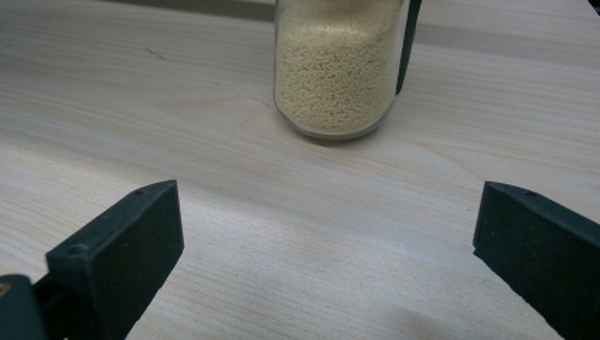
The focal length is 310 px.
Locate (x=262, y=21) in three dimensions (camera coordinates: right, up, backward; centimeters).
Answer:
(-4.4, 17.7, -36.8)

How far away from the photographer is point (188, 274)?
6.71 inches

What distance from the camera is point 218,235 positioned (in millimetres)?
186

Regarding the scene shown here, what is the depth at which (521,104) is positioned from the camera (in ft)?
0.863

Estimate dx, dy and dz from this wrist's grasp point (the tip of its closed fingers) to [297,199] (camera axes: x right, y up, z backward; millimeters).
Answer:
(-10, -13, -92)

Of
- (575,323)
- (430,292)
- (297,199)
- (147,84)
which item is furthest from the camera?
(147,84)

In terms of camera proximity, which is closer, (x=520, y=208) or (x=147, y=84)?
(x=520, y=208)

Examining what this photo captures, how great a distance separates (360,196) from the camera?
0.674 ft

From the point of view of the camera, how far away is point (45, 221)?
0.191m

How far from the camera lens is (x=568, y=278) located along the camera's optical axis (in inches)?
2.64

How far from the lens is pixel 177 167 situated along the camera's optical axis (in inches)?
8.71

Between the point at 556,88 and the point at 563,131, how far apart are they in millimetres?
60

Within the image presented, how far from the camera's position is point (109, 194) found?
0.674 ft

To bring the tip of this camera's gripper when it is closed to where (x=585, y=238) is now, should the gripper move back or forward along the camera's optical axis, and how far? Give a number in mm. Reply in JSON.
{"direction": "back", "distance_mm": 49}

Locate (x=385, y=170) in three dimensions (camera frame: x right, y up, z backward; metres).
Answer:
(0.061, -0.001, -0.220)

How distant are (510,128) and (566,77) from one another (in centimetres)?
10.7

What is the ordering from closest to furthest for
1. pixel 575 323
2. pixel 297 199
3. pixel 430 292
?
pixel 575 323 < pixel 430 292 < pixel 297 199

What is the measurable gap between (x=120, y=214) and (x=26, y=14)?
1.522 feet

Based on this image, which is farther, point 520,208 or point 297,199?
point 297,199

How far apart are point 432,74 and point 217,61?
0.698ft

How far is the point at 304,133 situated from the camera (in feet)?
0.768

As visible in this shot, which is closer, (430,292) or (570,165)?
(430,292)

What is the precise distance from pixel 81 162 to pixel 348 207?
0.196 meters

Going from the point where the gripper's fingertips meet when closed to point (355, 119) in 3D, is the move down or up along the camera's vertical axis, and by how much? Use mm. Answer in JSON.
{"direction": "up", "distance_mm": 43}

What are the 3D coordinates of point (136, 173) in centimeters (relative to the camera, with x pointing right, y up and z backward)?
(-11.6, -0.3, -21.7)

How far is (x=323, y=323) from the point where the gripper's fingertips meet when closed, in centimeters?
8.2

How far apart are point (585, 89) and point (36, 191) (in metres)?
0.446
